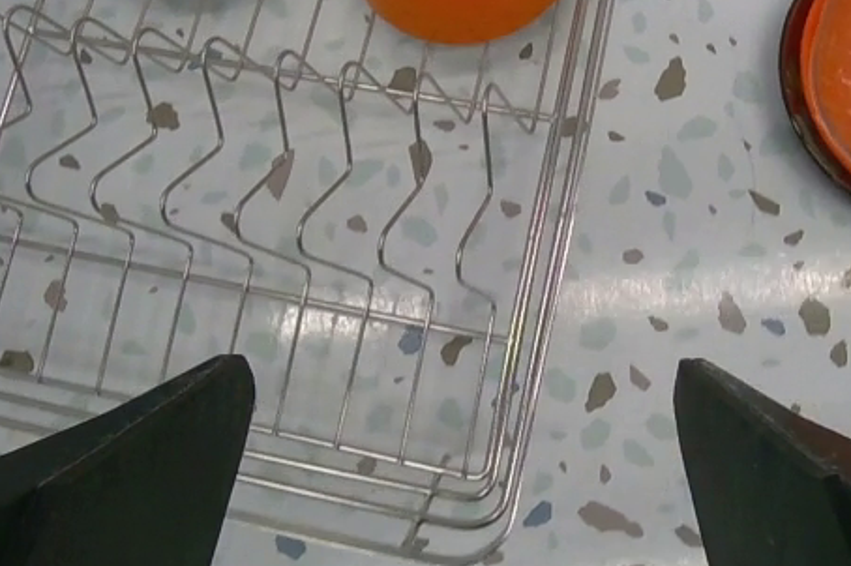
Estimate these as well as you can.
To keep the part of the rack at (x=149, y=178) in the shot while discarding one half, left or right, which half goes?
(a) left
(b) right
b
Which half of the photo could be discarded by mistake without losing the part of the rack at (x=149, y=178), right or left?
(a) right
(b) left
a
